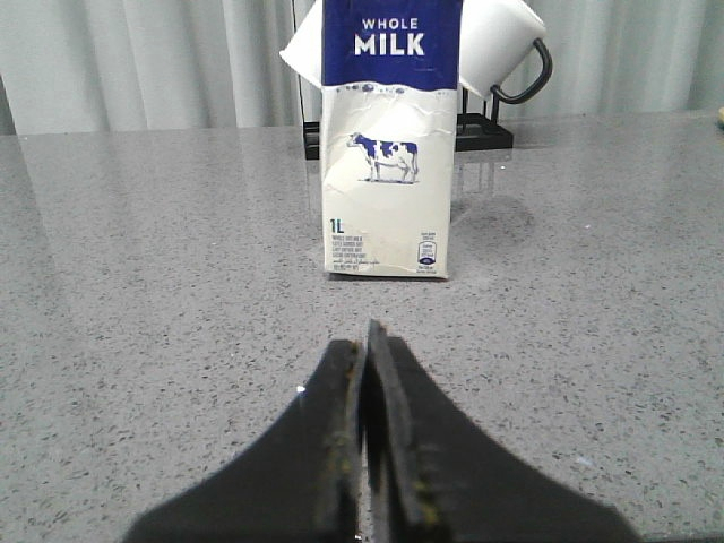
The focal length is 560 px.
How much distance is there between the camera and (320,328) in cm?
28.6

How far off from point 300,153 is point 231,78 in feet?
0.660

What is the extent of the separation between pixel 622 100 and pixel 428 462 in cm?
80.8

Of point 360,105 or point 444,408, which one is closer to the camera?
point 444,408

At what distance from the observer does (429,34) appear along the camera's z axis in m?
0.274

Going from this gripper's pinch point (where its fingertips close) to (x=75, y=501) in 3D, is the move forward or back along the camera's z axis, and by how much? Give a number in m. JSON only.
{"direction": "forward", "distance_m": 0.076}

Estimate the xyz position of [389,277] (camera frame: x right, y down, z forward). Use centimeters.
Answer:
(1.6, 1.7, 33.5)

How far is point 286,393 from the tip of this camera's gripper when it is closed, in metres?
0.132

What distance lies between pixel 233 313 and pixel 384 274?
88mm

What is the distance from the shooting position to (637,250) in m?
0.362

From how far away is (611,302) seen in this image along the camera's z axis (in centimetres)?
30.3

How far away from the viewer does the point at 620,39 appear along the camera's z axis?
73.0cm

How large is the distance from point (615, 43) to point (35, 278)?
71.5 centimetres

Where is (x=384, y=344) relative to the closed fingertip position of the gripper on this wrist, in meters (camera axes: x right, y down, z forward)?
(0.005, -0.014, -0.008)

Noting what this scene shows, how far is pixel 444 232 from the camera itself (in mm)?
314

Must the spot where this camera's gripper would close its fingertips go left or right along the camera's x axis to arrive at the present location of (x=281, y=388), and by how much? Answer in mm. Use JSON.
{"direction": "left", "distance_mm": 35}

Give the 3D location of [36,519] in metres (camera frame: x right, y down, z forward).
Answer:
(-0.108, 0.089, 0.185)

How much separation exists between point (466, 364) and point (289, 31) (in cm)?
59.0

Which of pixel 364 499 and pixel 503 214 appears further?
pixel 503 214

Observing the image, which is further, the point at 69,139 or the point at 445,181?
the point at 69,139

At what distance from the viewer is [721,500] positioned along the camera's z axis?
185mm

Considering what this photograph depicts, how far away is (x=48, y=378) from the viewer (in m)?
0.255

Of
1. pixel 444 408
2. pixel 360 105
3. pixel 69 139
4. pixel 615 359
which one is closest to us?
pixel 444 408

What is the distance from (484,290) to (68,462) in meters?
0.217

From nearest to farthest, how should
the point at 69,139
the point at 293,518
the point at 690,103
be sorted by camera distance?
the point at 293,518 → the point at 69,139 → the point at 690,103

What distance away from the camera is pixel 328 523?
0.170ft

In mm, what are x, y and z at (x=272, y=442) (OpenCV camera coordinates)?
(-12, 25, 73)
